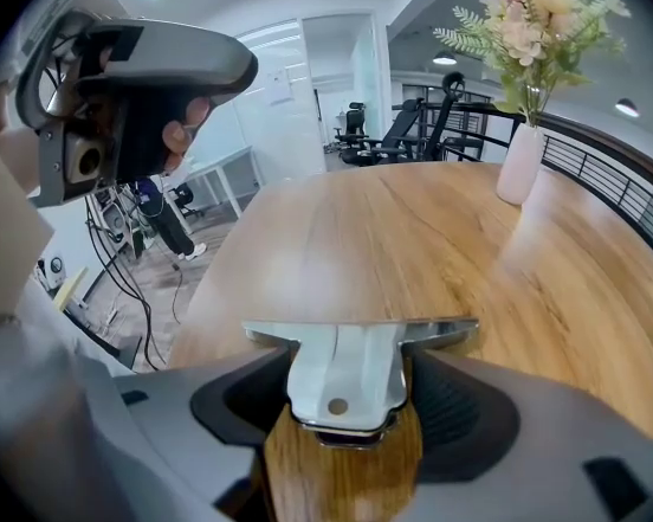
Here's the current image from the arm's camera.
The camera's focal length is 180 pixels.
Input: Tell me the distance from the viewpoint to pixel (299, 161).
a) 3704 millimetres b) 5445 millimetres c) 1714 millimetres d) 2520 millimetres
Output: d)
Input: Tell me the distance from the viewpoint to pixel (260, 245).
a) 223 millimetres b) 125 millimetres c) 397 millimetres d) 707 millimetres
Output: a)
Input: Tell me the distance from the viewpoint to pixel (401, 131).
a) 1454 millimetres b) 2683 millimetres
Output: a)
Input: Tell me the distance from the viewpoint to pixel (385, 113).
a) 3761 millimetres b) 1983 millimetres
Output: b)
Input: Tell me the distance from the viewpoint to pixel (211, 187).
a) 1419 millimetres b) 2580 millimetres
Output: b)
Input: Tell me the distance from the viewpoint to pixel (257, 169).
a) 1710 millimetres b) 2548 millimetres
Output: b)
